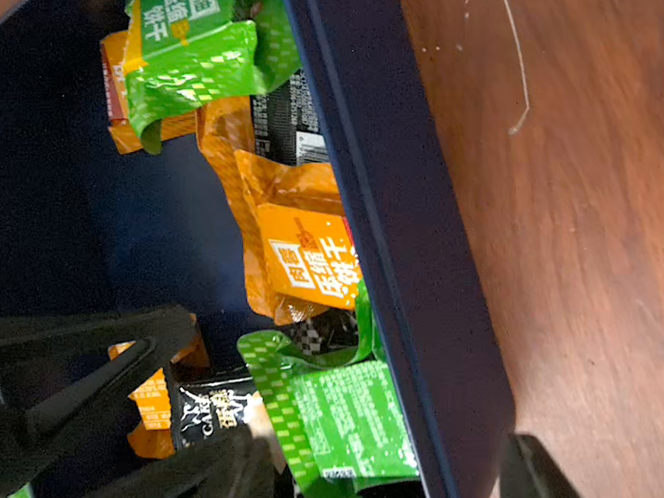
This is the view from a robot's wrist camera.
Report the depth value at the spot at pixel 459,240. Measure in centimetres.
16.3 cm.
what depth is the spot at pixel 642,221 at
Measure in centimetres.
13.7 cm.
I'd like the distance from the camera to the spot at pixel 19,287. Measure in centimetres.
24.6 cm.
